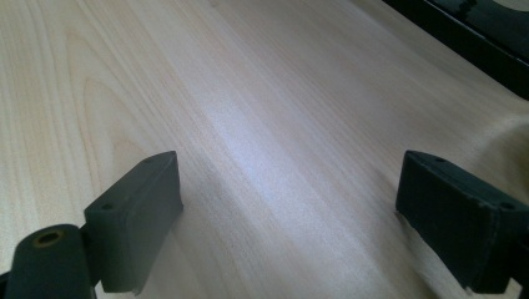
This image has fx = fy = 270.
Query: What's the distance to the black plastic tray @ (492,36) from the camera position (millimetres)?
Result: 127 mm
